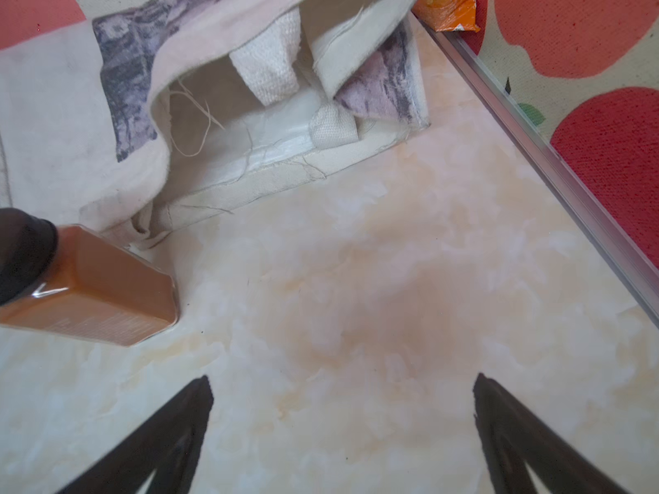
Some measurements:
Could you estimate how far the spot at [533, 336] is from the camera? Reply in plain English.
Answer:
I'd estimate 17.4 centimetres.
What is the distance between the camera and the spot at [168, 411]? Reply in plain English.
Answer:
7.8 centimetres or so.
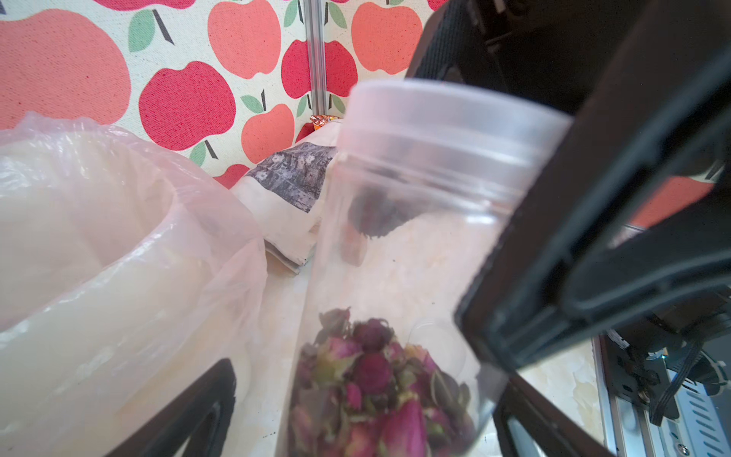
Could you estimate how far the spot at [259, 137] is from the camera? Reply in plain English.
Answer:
I'd estimate 65.3 centimetres.
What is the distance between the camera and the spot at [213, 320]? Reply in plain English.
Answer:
15.8 centimetres or so.
